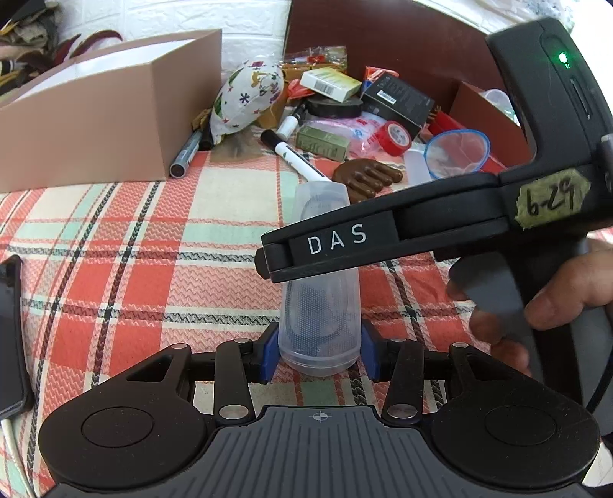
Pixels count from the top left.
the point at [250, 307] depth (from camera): 17.6 centimeters
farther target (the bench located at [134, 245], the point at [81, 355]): the bench located at [134, 245]
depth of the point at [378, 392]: 15.1 centimeters
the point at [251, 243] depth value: 21.3 centimeters
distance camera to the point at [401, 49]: 40.6 centimeters
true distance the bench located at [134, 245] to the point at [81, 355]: 9.5 centimeters
